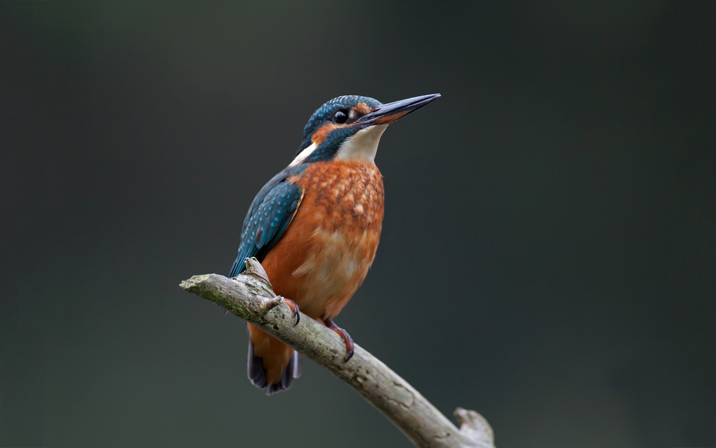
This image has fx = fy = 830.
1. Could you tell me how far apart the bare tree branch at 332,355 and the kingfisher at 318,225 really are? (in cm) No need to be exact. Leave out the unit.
5
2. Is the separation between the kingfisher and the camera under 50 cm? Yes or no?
yes
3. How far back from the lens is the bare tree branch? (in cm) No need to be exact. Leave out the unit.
35
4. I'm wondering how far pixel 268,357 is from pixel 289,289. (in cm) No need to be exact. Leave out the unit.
5
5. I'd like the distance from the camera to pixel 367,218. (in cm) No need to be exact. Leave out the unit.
36
